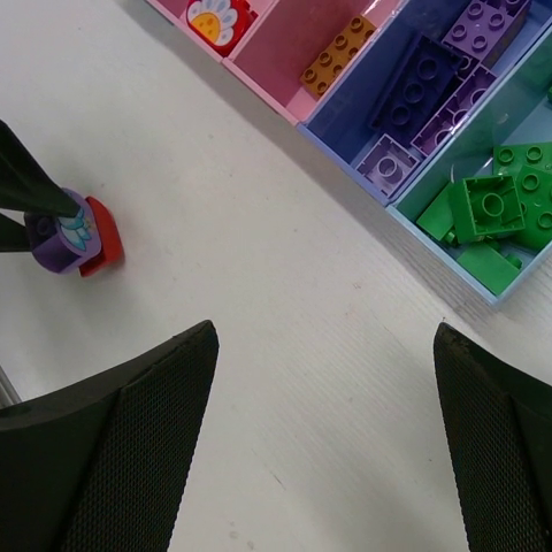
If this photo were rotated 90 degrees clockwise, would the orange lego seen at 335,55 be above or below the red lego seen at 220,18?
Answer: Below.
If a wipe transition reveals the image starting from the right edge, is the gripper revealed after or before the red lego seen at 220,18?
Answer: Before.
